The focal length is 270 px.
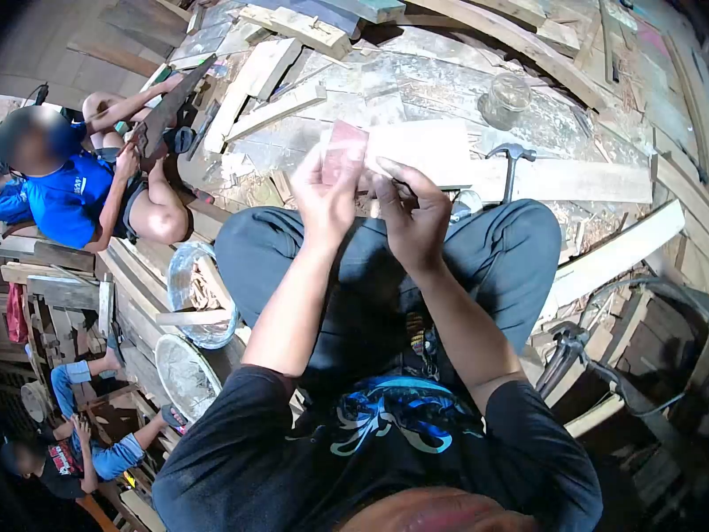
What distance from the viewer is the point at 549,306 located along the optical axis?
56.2 centimetres

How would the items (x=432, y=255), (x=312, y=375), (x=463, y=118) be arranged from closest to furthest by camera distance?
(x=432, y=255) → (x=312, y=375) → (x=463, y=118)

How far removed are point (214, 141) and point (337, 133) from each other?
2.645ft

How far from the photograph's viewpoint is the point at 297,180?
0.274 metres

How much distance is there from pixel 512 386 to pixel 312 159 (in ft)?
1.174

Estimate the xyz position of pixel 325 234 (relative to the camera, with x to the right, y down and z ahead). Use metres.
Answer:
(-0.031, -0.034, 0.291)

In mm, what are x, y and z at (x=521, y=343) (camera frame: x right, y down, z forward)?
(293, 138, 399)

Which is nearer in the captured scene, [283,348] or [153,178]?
[283,348]

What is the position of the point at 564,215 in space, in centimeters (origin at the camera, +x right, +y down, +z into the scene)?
(54.2, -12.8, 54.0)

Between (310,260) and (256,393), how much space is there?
17.2 cm

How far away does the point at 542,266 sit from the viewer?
35.9 cm

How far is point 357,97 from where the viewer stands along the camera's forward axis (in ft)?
2.244

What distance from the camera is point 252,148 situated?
31.55 inches

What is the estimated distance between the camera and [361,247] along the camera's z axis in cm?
47.2

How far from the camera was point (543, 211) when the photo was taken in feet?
1.145

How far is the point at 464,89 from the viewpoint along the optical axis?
0.586 meters

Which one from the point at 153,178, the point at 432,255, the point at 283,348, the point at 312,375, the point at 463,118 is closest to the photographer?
the point at 432,255

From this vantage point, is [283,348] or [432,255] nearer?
[432,255]

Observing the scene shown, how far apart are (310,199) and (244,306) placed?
219mm

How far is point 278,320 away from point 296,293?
45mm

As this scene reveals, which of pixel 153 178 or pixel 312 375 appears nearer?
pixel 312 375

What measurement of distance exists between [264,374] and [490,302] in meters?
0.353

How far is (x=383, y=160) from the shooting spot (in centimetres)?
26.0
